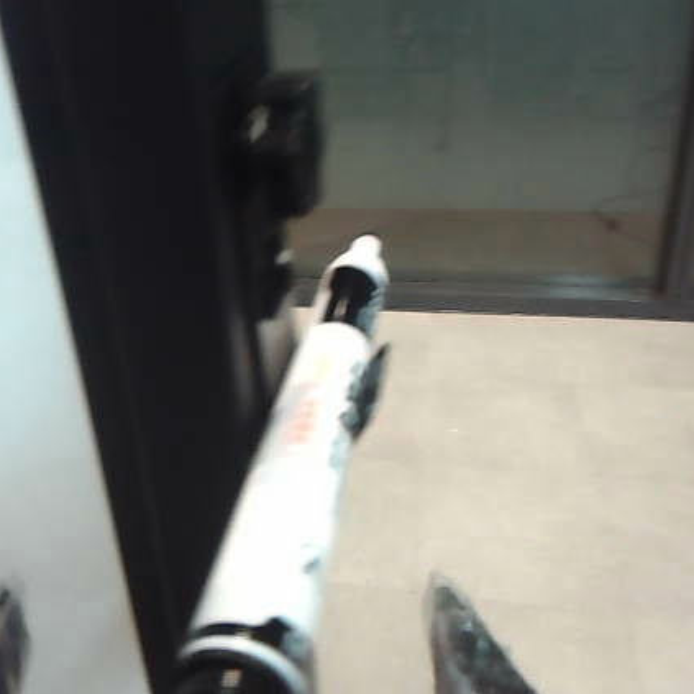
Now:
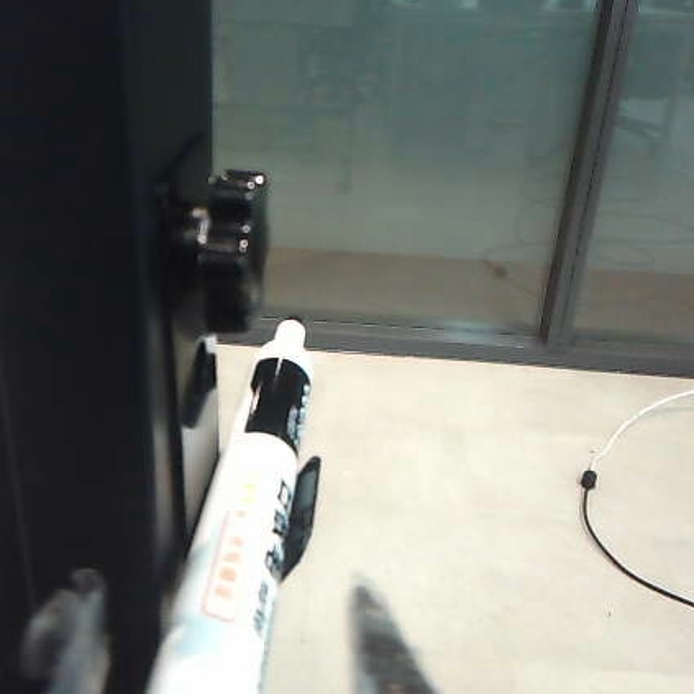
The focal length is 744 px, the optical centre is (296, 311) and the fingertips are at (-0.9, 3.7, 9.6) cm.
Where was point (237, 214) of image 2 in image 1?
[290, 109]
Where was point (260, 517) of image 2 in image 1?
[334, 386]
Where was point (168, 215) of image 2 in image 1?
[227, 111]
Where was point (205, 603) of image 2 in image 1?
[284, 445]
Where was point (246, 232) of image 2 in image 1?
[299, 123]
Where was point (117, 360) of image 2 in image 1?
[194, 244]
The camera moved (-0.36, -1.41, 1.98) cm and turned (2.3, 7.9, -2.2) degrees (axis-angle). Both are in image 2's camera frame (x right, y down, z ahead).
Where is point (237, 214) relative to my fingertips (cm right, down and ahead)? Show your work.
In image 1: (290, 109)
Lens distortion: small
With the camera's turn undone = (290, 109) rotated by (-2.3, -7.9, 2.2) degrees = (194, 137)
Shift in y = 137 - 214 = -77 px
Pixels from centre = 137 - 311 = -174 px
Depth = (focal length * move down - pixels from centre * move ahead) / shift = (744 * (-1.41) - (-174) * 1.98) / (-77) = (-1049.04 - (-344.52)) / (-77) = -704.52 / (-77) = 9.1 cm
Right of the camera = (x - centre x) * depth / focal length = (237 - 296) * 9.1 / 744 = -0.7 cm
Down from the camera = (y - centre y) * depth / focal length = (214 - 311) * 9.1 / 744 = -1.2 cm
From the fingertips = (right, down, depth) - fingertips = (-0.7, -1.2, 9.1) - (-0.9, 3.7, 9.6) = (0.2, -4.9, -0.5) cm
Between the fingers? no
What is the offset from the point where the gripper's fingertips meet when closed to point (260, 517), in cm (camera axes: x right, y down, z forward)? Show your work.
In image 1: (334, 386)
Lens distortion: small
With the camera's turn undone = (334, 386) rotated by (-2.3, -7.9, 2.2) degrees = (228, 416)
Shift in y = 416 - 517 = -101 px
Pixels from centre = 416 - 311 = 105 px
Depth = (focal length * move down - pixels from centre * move ahead) / shift = (744 * (-1.41) - 105 * 1.98) / (-101) = (-1049.04 - 207.9) / (-101) = -1256.94 / (-101) = 12.4 cm
Right of the camera = (x - centre x) * depth / focal length = (260 - 296) * 12.4 / 744 = -0.6 cm
Down from the camera = (y - centre y) * depth / focal length = (517 - 311) * 12.4 / 744 = 3.4 cm
From the fingertips = (right, down, depth) - fingertips = (-0.6, 3.4, 12.4) - (-0.9, 3.7, 9.6) = (0.3, -0.3, 2.8) cm
Between the fingers? no
